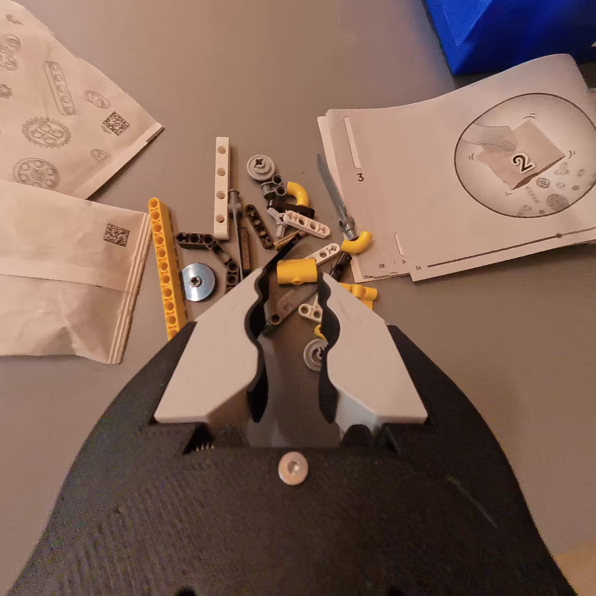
depth to the spot at x=184, y=315 = 15 cm
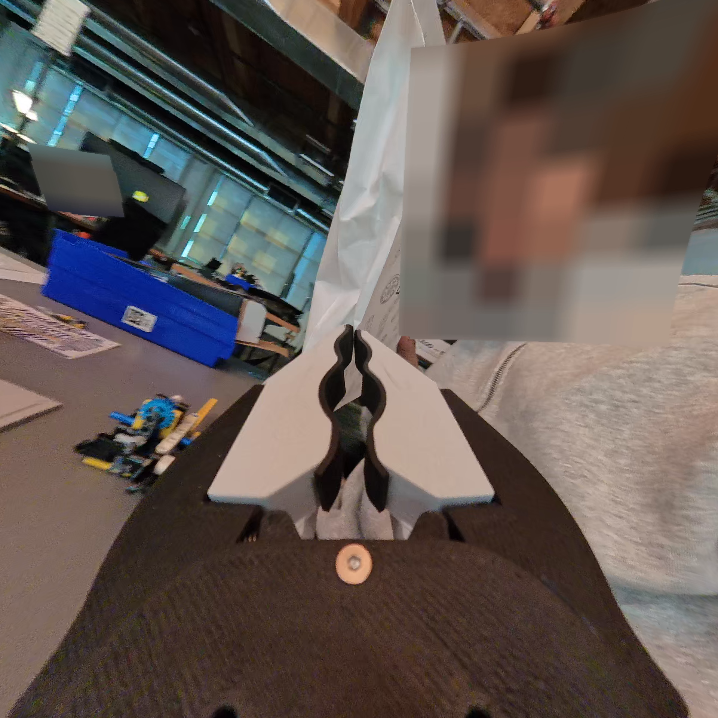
depth to the spot at x=290, y=634 = 4 cm
